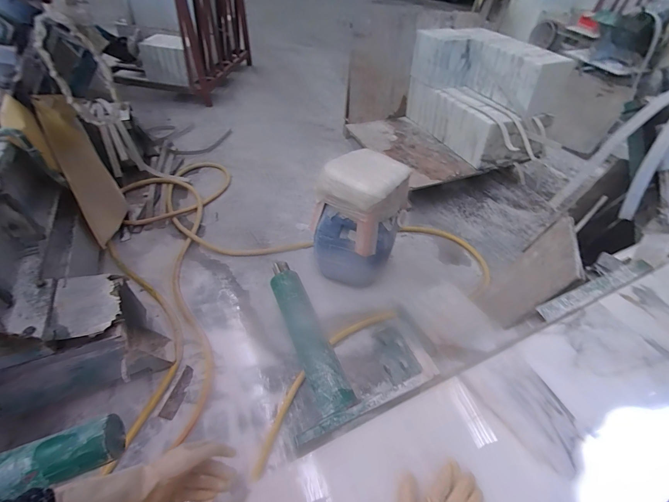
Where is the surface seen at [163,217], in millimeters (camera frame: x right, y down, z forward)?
(-1010, -195, 1775)

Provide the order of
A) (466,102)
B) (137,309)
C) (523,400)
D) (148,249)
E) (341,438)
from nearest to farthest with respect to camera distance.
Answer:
(341,438), (523,400), (137,309), (148,249), (466,102)

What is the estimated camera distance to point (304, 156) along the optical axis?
91.89 inches

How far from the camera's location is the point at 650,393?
61.0 centimetres

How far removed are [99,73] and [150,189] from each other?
0.884 metres

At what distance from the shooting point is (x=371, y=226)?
4.150ft

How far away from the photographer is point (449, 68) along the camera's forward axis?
6.832ft

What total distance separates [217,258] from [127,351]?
695 millimetres

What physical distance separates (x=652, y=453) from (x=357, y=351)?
3.253 feet

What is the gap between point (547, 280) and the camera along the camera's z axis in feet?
3.454

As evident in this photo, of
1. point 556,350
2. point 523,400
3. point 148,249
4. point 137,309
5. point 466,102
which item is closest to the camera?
point 523,400

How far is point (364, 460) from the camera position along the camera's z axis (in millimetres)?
513

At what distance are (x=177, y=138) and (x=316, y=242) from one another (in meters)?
1.604

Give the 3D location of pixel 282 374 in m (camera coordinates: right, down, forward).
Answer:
(-0.226, 0.537, 1.310)

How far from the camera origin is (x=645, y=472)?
20.29 inches

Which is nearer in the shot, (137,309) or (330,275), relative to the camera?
(137,309)

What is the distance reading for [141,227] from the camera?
171.9 centimetres

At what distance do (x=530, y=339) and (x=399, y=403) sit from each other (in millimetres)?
334

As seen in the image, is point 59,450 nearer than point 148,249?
Yes

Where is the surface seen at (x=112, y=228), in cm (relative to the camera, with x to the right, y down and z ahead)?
(-118.3, -11.8, 160.5)

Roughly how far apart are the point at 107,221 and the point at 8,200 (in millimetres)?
583

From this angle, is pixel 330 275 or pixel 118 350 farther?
pixel 330 275

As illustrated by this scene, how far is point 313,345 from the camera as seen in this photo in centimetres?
74.5
